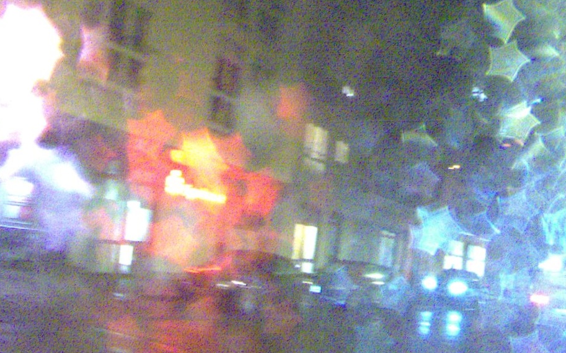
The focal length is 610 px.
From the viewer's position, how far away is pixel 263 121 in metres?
17.5

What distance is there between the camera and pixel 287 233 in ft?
72.7

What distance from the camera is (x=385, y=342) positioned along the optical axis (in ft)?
38.6

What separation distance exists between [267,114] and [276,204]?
5.31m

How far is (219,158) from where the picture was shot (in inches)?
608

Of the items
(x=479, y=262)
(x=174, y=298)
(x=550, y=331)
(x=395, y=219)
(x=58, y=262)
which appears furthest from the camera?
(x=479, y=262)

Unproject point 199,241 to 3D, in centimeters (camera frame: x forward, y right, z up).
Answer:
(1864, -257, -192)

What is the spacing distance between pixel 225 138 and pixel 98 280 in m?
4.63

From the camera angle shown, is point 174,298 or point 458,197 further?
point 458,197

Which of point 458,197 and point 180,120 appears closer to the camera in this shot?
point 180,120

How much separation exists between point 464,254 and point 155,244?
28.6m

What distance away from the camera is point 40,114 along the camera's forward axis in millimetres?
11972

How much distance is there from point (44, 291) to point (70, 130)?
3.83 metres

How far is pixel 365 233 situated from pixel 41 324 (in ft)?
67.4

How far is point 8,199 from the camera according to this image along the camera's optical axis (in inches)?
565

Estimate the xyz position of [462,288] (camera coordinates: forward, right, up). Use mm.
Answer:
(27299, 8110, -4885)

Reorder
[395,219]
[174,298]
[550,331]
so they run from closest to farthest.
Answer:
[174,298]
[550,331]
[395,219]

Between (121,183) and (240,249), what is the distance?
8.46 m

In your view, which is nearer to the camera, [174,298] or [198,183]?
[174,298]

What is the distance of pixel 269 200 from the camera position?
22301mm

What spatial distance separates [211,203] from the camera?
19.1 m

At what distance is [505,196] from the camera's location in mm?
53107

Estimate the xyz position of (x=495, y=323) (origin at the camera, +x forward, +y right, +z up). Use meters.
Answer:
(20.50, 7.24, -4.82)
